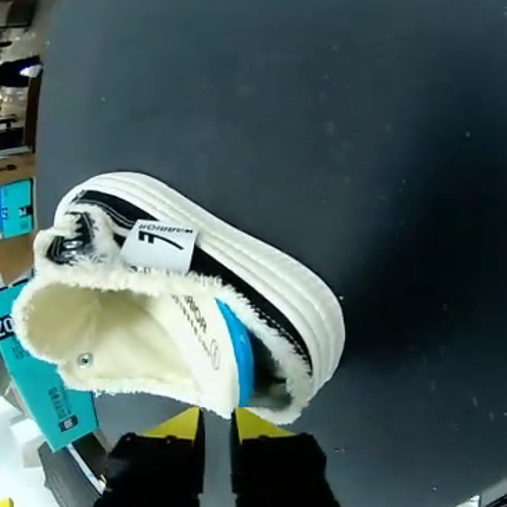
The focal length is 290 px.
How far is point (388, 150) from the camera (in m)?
0.095
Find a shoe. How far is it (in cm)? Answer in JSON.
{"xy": [241, 328], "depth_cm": 11.8}
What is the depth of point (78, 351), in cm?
16.3
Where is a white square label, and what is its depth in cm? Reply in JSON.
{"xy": [158, 245], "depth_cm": 13.8}
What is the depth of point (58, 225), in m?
0.173
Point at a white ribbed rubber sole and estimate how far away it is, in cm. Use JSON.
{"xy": [287, 284], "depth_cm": 12.6}
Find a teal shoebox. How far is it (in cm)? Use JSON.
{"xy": [63, 412], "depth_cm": 52.5}
